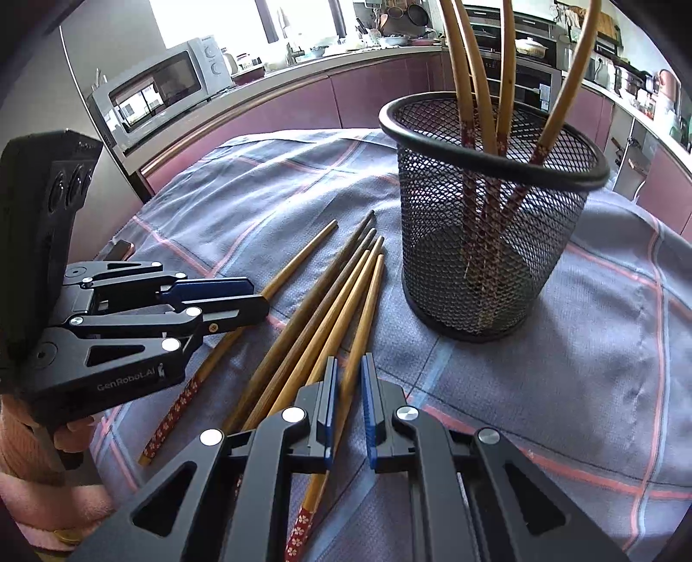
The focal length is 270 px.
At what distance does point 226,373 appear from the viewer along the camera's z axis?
0.456ft

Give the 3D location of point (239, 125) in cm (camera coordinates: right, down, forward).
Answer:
(-29.1, -47.0, 55.9)

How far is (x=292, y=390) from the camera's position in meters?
0.123

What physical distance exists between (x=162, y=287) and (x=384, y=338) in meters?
0.132

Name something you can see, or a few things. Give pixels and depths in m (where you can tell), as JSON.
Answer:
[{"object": "checked cloth", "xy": [562, 368], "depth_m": 0.102}, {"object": "pink sleeve", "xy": [26, 432]}, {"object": "microwave", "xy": [160, 87]}, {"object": "black mesh cup", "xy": [489, 242]}]

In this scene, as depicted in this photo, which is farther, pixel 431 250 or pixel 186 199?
pixel 186 199

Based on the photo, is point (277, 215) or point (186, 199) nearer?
point (277, 215)

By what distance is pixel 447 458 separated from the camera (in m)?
0.057

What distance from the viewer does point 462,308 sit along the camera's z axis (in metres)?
0.110

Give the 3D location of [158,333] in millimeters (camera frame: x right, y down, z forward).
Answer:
(-78, 14, 89)

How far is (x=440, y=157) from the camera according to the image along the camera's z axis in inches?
2.32

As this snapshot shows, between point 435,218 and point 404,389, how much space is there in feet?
0.254

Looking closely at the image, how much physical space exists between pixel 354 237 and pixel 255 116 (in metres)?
0.679

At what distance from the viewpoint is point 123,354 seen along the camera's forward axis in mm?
70

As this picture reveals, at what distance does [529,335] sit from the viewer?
0.384 feet

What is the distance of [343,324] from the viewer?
0.138 meters

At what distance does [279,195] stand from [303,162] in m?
0.060

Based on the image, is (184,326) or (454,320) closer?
(184,326)
